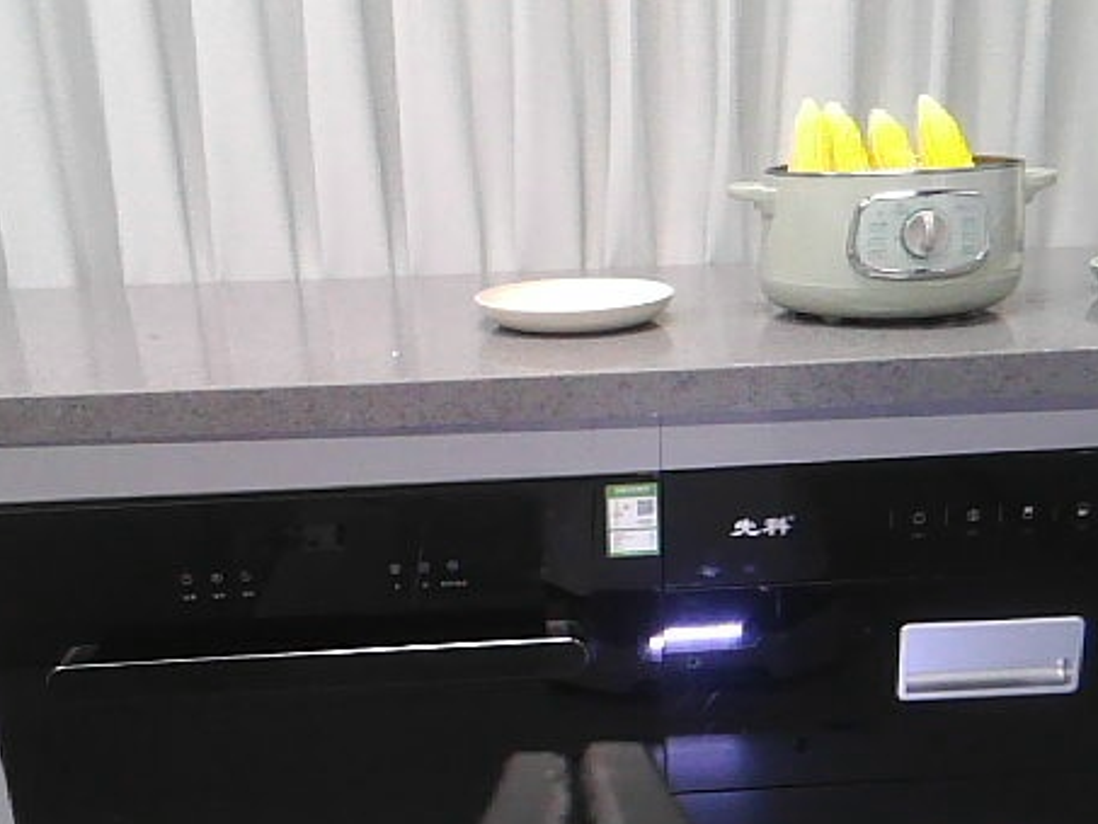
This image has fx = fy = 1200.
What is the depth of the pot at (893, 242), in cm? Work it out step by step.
Real size ≈ 12.3 cm
Opposite edges: (891, 174), (896, 316)
Apparent size = sqrt((896 - 891)^2 + (316 - 174)^2) = 142 px
Depth = focal length * real size / apparent size = 1200 * 12.3 / 142 = 103.9 cm
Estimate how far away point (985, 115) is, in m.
1.550
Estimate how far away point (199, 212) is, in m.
1.573
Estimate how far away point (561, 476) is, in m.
1.015
